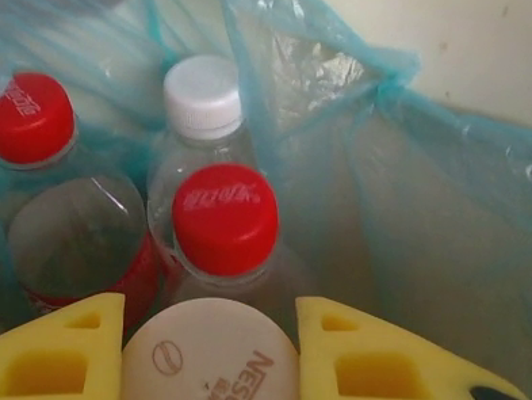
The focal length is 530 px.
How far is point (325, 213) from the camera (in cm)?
21.3
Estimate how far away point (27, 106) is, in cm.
17.6
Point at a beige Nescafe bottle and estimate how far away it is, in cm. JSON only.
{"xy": [210, 353], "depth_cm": 7.2}
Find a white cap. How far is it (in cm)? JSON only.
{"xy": [202, 96], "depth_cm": 18.3}
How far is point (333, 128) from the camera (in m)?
0.20
